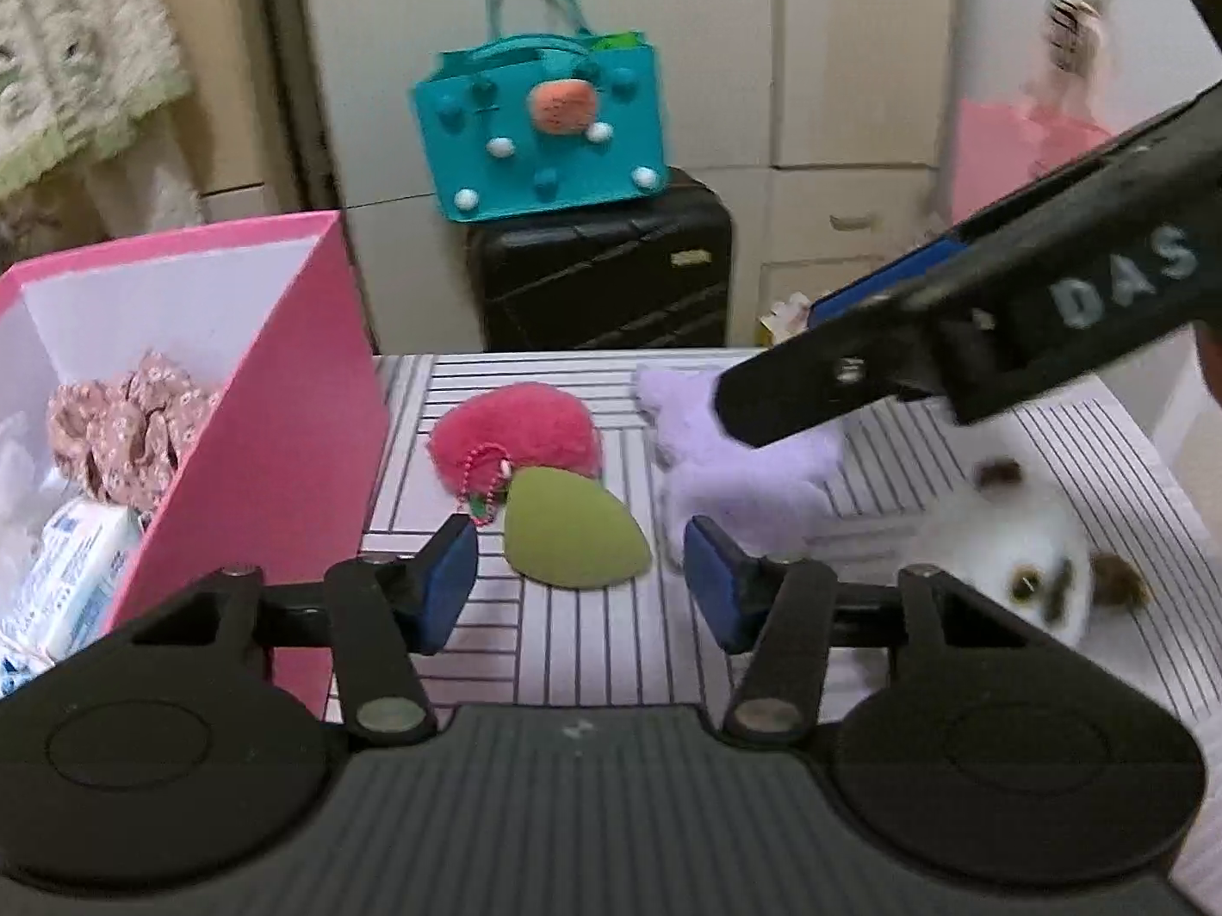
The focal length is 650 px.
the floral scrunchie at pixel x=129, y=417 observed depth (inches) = 9
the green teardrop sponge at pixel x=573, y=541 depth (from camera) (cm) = 21
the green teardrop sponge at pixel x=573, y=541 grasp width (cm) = 5
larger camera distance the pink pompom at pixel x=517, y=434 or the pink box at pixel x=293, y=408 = pink pompom
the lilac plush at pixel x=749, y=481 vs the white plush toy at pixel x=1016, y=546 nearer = white plush toy
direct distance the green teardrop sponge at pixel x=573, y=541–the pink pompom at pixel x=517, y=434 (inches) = 2
